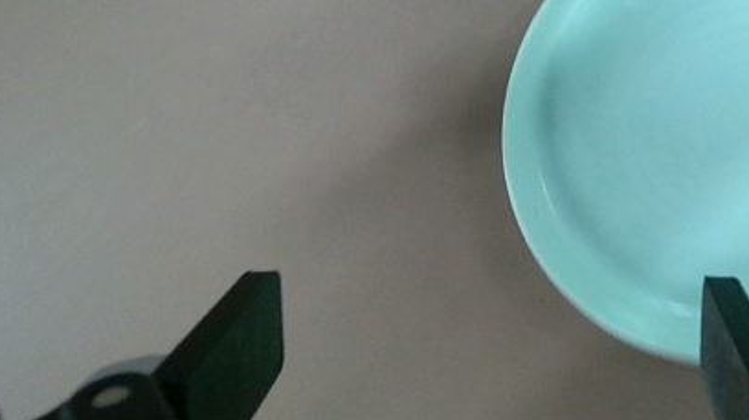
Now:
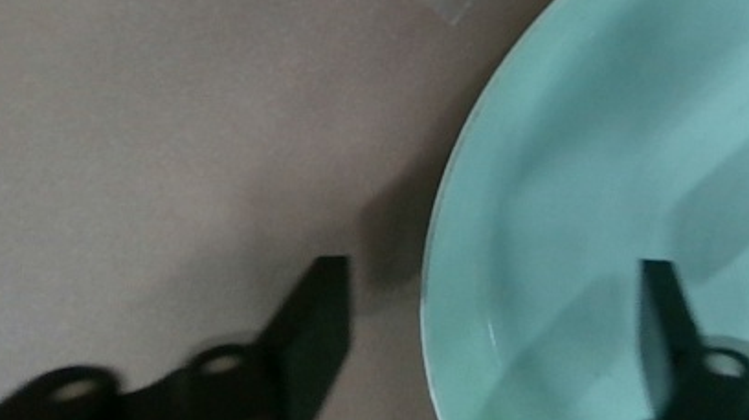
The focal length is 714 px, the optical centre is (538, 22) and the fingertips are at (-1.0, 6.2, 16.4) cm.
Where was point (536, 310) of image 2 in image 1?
[567, 138]
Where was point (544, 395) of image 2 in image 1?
[563, 188]
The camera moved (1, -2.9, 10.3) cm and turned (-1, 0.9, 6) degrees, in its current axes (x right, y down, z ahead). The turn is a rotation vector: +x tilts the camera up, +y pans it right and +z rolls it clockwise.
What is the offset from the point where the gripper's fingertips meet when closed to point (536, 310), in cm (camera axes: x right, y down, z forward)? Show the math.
Match in image 1: (567, 138)
Lens distortion: small
Without the rotation = (567, 138) rotated by (1, -0.9, -6) degrees = (567, 122)
Disparity in y = 122 − 310 = -188 px
Pixels from centre = 122 − 22 = 100 px
Depth = (focal length × move down − pixels from centre × move ahead) / disparity = (714 × (-2.9) − 100 × 10.3) / (-188) = (-2070.6 − 1030) / (-188) = -3100.6 / (-188) = 16.5 cm
Right of the camera = (x − centre x) × depth / focal length = (536 − 538) × 16.5 / 714 = 0.0 cm
Down from the camera = (y − centre y) × depth / focal length = (310 − 22) × 16.5 / 714 = 6.7 cm
Offset = (right, down, depth) − fingertips = (0.0, 6.7, 16.5) − (-1.0, 6.2, 16.4) = (1.0, 0.5, 0.1) cm
Would closing now pinch that exact spot? yes
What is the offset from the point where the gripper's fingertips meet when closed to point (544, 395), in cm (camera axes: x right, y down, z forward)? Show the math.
Match in image 1: (563, 188)
Lens distortion: small
Without the rotation = (563, 188) rotated by (1, -0.9, -6) degrees = (568, 172)
Disparity in y = 172 − 395 = -223 px
Pixels from centre = 172 − 22 = 150 px
Depth = (focal length × move down − pixels from centre × move ahead) / disparity = (714 × (-2.9) − 150 × 10.3) / (-223) = (-2070.6 − 1545) / (-223) = -3615.6 / (-223) = 16.2 cm
Right of the camera = (x − centre x) × depth / focal length = (544 − 538) × 16.2 / 714 = 0.1 cm
Down from the camera = (y − centre y) × depth / focal length = (395 − 22) × 16.2 / 714 = 8.5 cm
Offset = (right, down, depth) − fingertips = (0.1, 8.5, 16.2) − (-1.0, 6.2, 16.4) = (1.1, 2.3, -0.2) cm
Would closing now pinch that exact spot? no
